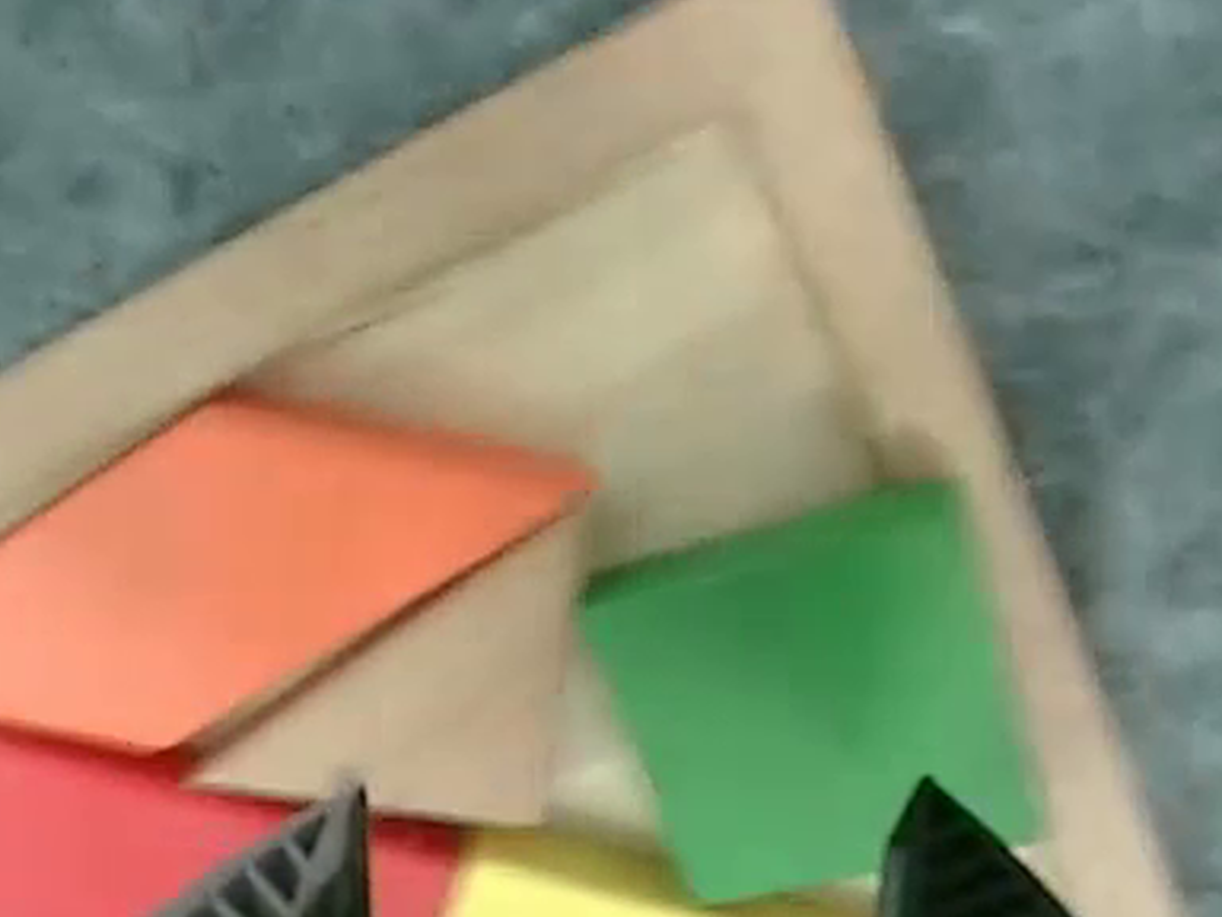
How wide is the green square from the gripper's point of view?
33 millimetres.
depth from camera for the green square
129 millimetres.
